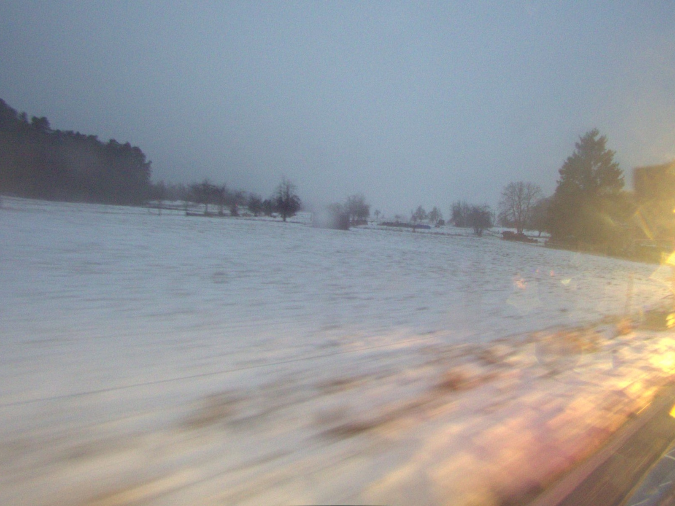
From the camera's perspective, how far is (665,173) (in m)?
9.11

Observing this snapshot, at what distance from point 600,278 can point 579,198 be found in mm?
46347

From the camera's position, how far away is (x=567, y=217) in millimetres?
63630

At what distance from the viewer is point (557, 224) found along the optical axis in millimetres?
65986

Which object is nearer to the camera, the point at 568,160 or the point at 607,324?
the point at 607,324

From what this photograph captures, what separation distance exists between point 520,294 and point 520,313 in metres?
3.22

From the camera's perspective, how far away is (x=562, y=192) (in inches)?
2571

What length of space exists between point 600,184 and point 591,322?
63.2 meters

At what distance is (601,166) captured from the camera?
203 feet

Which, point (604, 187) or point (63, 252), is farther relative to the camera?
point (604, 187)

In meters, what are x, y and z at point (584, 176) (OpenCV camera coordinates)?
(37.32, -11.13, 62.89)

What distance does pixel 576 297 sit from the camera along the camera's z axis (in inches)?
550

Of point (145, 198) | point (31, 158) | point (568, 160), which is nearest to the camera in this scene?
point (31, 158)

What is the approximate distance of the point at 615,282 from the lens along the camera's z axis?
66.5 feet

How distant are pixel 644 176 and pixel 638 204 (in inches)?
24.5

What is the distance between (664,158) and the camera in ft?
29.9

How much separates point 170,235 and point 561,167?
6405cm

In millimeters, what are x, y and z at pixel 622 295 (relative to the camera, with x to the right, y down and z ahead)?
(10531, 1530, 15430)

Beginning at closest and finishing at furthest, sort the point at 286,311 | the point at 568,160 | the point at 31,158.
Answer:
the point at 286,311, the point at 31,158, the point at 568,160

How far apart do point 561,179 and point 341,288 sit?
64930 millimetres

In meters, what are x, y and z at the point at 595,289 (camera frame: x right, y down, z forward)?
(10.39, 1.40, 16.82)

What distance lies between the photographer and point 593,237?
221 ft
